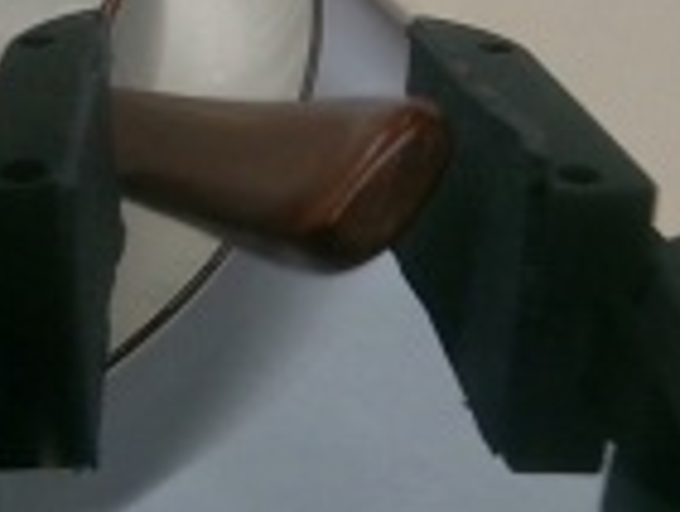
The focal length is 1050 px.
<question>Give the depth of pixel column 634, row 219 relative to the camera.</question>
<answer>83 mm</answer>
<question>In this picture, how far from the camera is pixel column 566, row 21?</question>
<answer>224 mm</answer>
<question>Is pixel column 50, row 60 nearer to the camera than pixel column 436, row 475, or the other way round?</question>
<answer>pixel column 50, row 60</answer>
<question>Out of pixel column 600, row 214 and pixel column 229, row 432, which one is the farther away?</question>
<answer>pixel column 229, row 432</answer>
